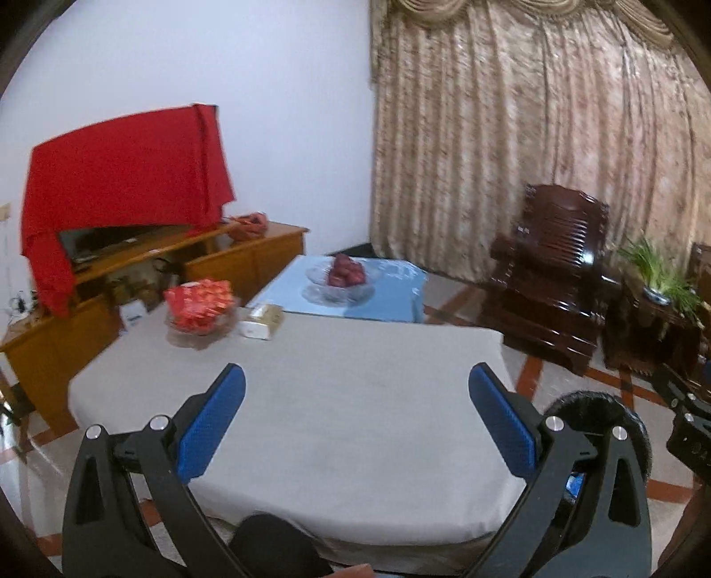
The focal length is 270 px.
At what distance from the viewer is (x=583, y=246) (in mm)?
1433

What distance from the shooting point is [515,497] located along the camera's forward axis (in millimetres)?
304

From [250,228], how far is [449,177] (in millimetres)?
1741

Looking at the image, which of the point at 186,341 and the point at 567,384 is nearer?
the point at 186,341

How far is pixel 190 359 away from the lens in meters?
0.649

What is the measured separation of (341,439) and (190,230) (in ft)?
4.057

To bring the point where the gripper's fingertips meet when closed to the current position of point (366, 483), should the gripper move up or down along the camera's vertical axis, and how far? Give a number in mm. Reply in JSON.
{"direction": "down", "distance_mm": 282}

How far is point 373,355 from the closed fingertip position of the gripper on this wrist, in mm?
576

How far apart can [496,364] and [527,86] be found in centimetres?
222.1

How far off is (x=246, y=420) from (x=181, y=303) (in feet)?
1.493

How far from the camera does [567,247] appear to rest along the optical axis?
1518mm

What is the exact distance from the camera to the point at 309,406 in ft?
1.750

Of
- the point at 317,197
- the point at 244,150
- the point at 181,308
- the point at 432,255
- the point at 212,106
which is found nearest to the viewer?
the point at 181,308

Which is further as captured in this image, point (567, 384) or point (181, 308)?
point (567, 384)

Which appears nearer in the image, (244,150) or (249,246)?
(249,246)

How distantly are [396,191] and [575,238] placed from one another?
1729 millimetres

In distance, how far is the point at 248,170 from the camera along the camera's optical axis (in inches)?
65.66

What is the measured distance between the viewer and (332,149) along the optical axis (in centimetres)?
220.3

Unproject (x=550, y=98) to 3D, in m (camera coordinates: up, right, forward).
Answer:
(1.476, 1.475, 1.287)

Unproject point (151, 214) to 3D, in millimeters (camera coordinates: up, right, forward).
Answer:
(378, -1018, 1026)

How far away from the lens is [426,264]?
103.37 inches

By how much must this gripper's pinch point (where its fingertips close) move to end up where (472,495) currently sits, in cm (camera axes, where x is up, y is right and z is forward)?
(-30.1, 18.9, 19.9)

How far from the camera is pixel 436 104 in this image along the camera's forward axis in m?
1.998

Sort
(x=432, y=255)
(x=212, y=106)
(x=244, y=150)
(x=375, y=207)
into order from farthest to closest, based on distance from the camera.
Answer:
1. (x=375, y=207)
2. (x=432, y=255)
3. (x=244, y=150)
4. (x=212, y=106)

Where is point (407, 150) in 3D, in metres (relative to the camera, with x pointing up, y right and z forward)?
(1.352, 0.474, 2.350)

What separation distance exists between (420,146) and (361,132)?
2.000 ft

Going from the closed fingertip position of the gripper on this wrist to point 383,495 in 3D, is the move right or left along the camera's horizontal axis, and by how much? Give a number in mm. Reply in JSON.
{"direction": "right", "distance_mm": 41}
